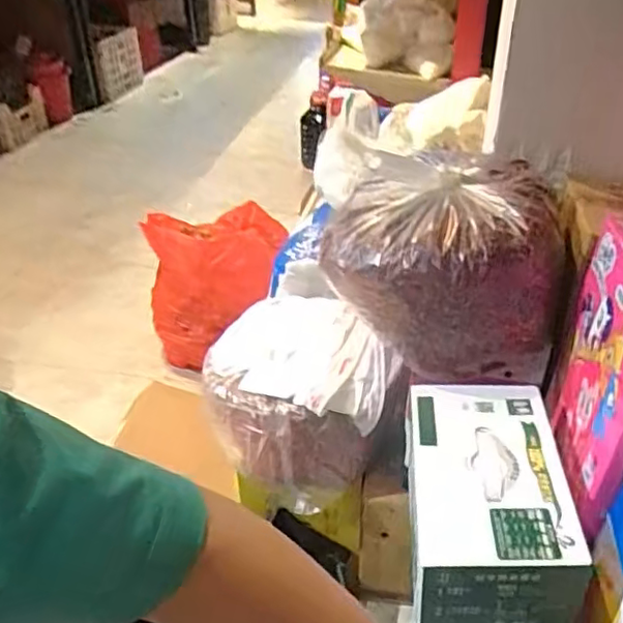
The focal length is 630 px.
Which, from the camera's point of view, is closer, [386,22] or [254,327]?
[254,327]

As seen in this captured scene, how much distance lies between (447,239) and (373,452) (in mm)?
368

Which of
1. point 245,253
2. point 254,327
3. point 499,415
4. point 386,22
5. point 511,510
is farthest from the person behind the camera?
point 386,22

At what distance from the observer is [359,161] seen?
48.61 inches

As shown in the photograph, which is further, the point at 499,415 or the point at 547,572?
the point at 499,415

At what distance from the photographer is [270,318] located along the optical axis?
1196 millimetres

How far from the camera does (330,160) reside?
1239mm

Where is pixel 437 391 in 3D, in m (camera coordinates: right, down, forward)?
(0.155, 0.097, 0.748)

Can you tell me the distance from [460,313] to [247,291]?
3.137ft

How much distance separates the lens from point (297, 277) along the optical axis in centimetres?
123.3

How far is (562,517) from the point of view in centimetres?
56.1

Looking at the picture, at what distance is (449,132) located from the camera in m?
1.50

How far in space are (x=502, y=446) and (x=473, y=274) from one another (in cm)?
20.6

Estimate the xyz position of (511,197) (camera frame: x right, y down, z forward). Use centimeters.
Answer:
(26.0, -14.4, 80.9)

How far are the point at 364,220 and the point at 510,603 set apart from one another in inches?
20.07

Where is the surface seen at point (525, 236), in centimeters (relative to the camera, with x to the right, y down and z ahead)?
(25.9, -8.9, 74.8)

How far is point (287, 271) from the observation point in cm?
124.6

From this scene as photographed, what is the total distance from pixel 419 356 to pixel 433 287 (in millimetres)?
101

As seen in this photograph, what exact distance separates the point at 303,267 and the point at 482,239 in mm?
516

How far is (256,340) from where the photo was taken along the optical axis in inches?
45.40

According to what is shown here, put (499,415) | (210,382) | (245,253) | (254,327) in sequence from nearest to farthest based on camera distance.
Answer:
(499,415) → (210,382) → (254,327) → (245,253)

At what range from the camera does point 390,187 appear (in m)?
0.86
